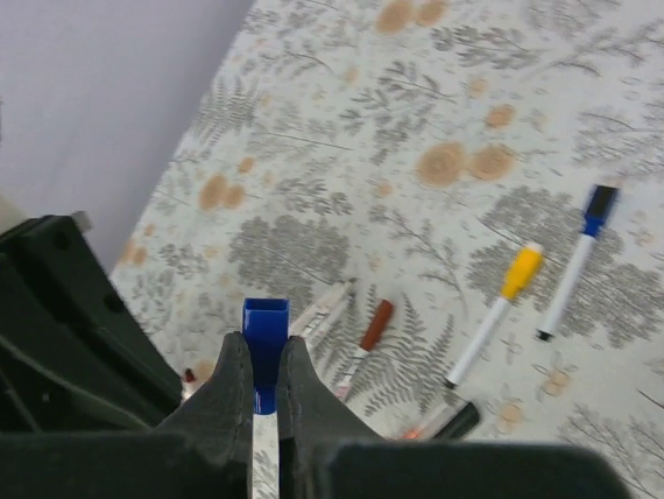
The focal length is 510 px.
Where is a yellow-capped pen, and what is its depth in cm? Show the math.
Position in the image: (523, 268)
Edges: (446, 384), (539, 244)
Size in the image = sqrt((539 - 446)**2 + (384 - 244)**2) = 168 px
Actual size ~ 11.0 cm
Depth = focal length * actual size / size in the image = 510 * 11.0 / 168 = 33.4 cm
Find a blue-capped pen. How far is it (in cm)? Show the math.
Position in the image: (606, 192)
Edges: (542, 339), (608, 187)
Size in the image = sqrt((608 - 542)**2 + (339 - 187)**2) = 166 px
Actual size ~ 10.2 cm
Depth = focal length * actual size / size in the image = 510 * 10.2 / 166 = 31.3 cm
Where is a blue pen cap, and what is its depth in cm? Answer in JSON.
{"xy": [266, 311], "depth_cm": 13.8}
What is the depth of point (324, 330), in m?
0.426
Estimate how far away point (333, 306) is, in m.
0.426
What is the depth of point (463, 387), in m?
0.346
